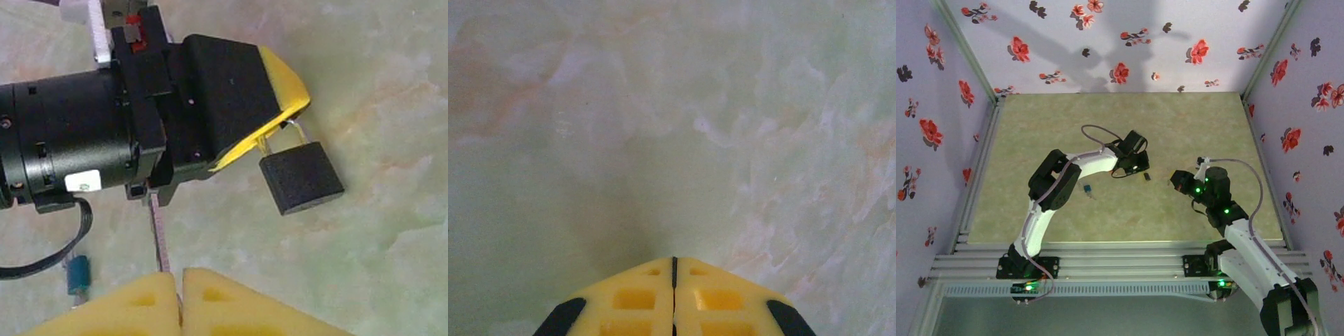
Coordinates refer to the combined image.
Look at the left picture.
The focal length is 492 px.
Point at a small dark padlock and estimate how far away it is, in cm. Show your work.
Location: (302, 177)
Edges: (267, 183), (325, 154)
Span in pixels = sqrt((325 - 267)^2 + (183 - 154)^2) = 65 px
Real span: about 3.2 cm
Depth = focal length * real span / span in pixels = 492 * 3.2 / 65 = 24.2 cm
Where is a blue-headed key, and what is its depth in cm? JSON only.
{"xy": [78, 277], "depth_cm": 38.4}
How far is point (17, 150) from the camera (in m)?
0.202
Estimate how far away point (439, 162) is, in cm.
20.4
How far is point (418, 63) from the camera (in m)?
0.223
